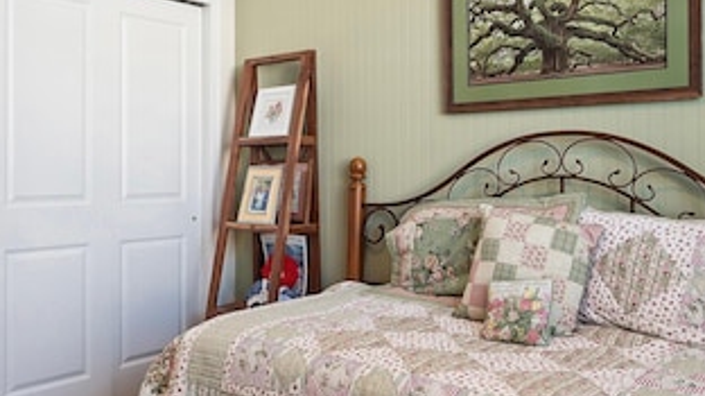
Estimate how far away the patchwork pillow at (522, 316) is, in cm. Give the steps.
Endpoints: (481, 327), (573, 327)
Physical size ≈ 26.0 cm
Size in pixels = 573 − 481 = 92 px
Focal length ≈ 670 px
Depth = focal length × physical size / size in pixels = 670 × 26.0 / 92 = 189.3 cm
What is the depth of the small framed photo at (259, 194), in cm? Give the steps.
Endpoints: (264, 164), (256, 225)
Physical size ≈ 29.5 cm
Size in pixels = √((264 − 256)² + (225 − 164)²) = 62 px
Depth = focal length × physical size / size in pixels = 670 × 29.5 / 62 = 318.8 cm
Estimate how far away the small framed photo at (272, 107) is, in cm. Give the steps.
Endpoints: (272, 86), (272, 137)
Physical size ≈ 24.8 cm
Size in pixels = 137 − 86 = 51 px
Depth = focal length × physical size / size in pixels = 670 × 24.8 / 51 = 325.8 cm
